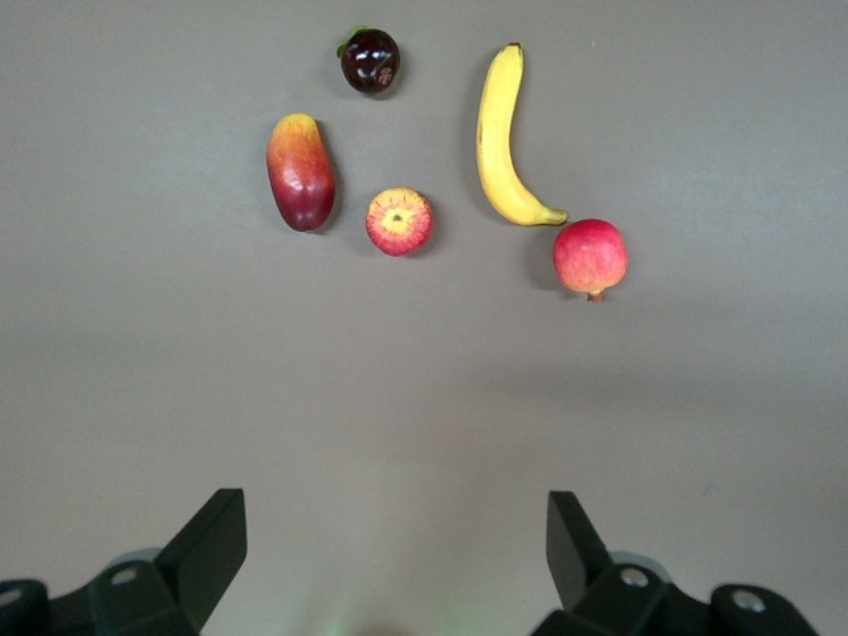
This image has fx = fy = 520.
What left-right and up-down translation of the end effector aligns it with the oblong red-and-yellow fruit at 301,175, leaving depth alone? Answer in a sentence.
In the wrist camera view, aligning the jaws with the oblong red-and-yellow fruit at 301,175 takes a move of 12.1 cm to the left and 18.2 cm up.
Estimate how far the banana sits to the left or right of the gripper tips. Answer in a sentence.
The sideways correction needed to align the end effector with the banana is 9.4 cm to the right.
What distance along the pointing axis separates the jaws from the banana? Answer in a sentence.
In the gripper's forward direction, the gap from the tips to the banana measures 39.3 cm.
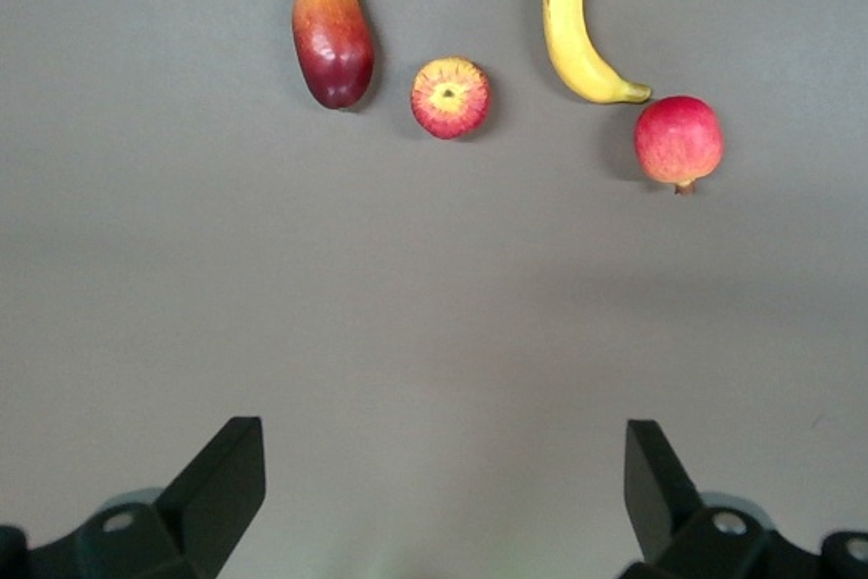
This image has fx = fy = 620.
What left-right and up-down translation of the end effector aligns it with the banana, leaving depth alone? Answer in a sentence.
In the wrist camera view, aligning the jaws with the banana takes a move of 9.4 cm to the right and 16.6 cm up.
Estimate how far the oblong red-and-yellow fruit at 335,46 sits to the left or right of the gripper tips. Answer in a sentence.
The sideways correction needed to align the end effector with the oblong red-and-yellow fruit at 335,46 is 11.7 cm to the left.
What distance along the pointing axis separates the jaws from the apple at 451,94? Answer in a sentence.
In the gripper's forward direction, the gap from the tips to the apple at 451,94 measures 37.4 cm.
